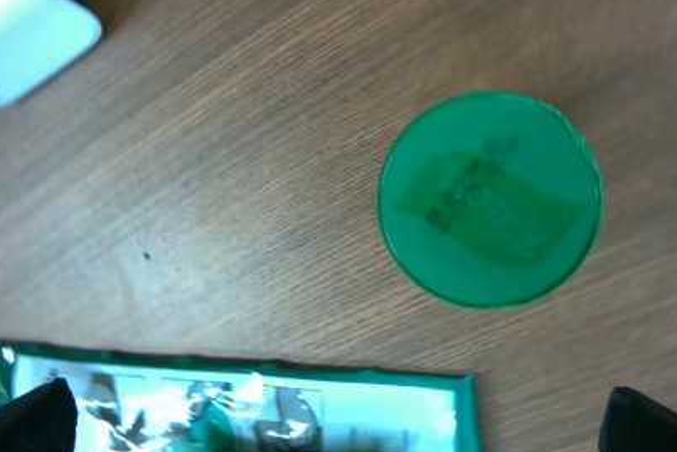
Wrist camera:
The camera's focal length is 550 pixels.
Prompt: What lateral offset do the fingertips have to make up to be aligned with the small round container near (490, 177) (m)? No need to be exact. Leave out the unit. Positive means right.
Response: 0.04

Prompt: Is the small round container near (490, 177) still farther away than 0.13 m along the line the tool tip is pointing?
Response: No.

